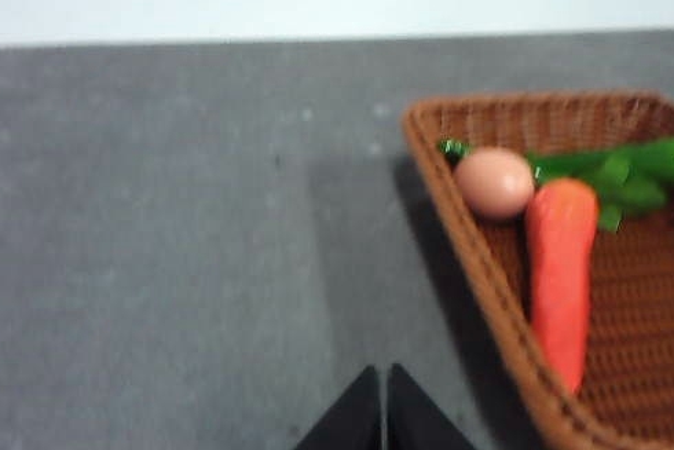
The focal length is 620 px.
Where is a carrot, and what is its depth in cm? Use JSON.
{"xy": [561, 211], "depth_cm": 33.2}
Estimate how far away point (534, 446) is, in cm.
26.8
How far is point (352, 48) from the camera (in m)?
0.680
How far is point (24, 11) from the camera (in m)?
0.629
